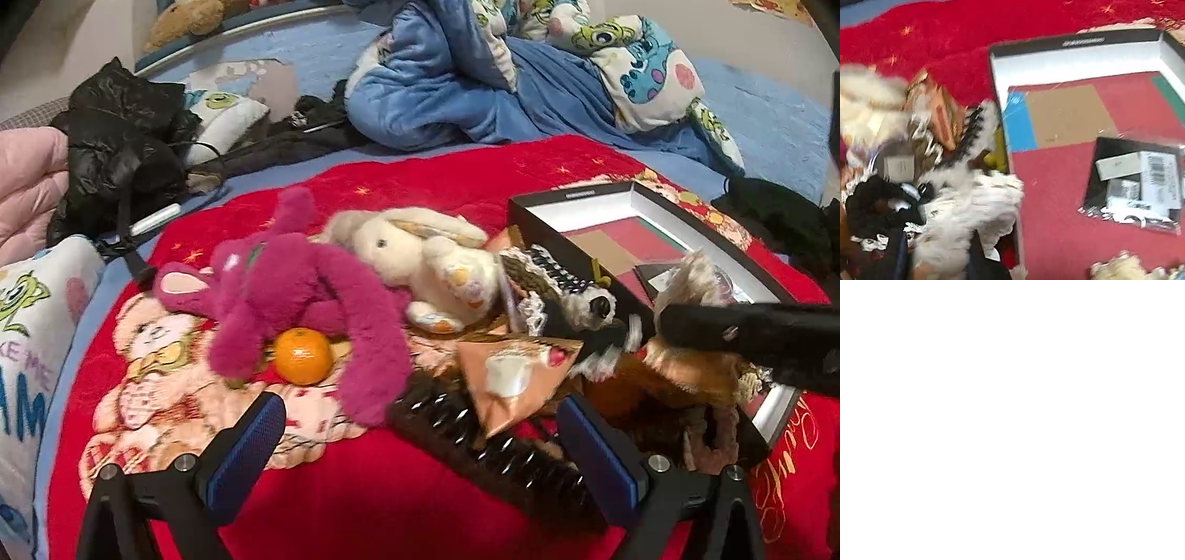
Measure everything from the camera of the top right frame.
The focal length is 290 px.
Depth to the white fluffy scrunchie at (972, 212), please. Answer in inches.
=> About 4.6 inches.
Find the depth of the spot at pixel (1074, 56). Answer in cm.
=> About 29.6 centimetres.
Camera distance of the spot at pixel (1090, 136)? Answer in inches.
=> About 9.2 inches.
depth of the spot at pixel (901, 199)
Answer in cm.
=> About 13.0 centimetres.
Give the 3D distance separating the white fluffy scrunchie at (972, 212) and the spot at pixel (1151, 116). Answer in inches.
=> About 7.9 inches.
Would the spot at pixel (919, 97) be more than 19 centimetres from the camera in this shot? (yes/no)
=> Yes.
